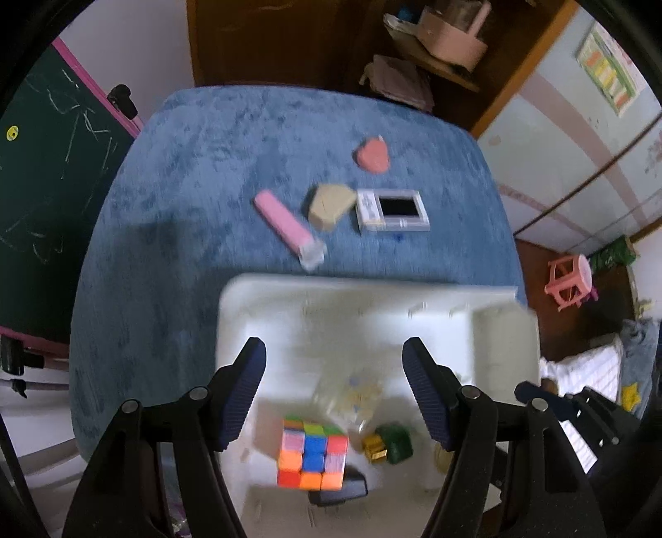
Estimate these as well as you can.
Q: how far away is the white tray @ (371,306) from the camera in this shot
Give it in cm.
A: 24.6 cm
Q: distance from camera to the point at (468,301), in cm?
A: 24.2 cm
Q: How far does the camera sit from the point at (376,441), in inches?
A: 7.9 in
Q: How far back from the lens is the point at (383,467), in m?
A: 0.216 m
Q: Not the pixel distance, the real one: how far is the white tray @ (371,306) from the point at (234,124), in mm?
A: 333 mm
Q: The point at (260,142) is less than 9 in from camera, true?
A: no
